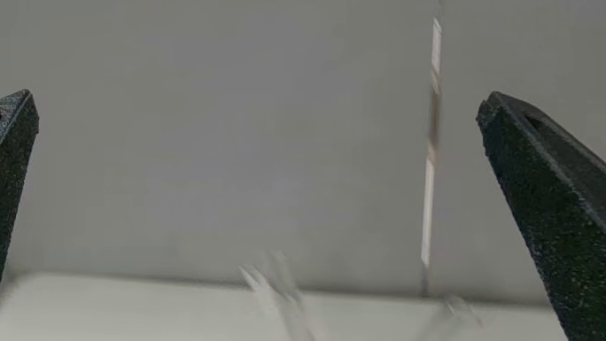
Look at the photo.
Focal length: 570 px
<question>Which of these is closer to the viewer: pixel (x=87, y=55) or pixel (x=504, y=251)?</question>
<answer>Pixel (x=87, y=55) sits closer.</answer>
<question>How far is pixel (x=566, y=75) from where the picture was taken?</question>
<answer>The depth is 39.3 centimeters.</answer>
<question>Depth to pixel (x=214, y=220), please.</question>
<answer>That's 50.2 centimeters.</answer>
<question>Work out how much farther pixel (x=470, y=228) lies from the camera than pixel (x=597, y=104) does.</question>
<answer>That's about 7.3 centimeters.</answer>
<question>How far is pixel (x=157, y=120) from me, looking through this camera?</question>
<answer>Its depth is about 44.5 centimeters.</answer>
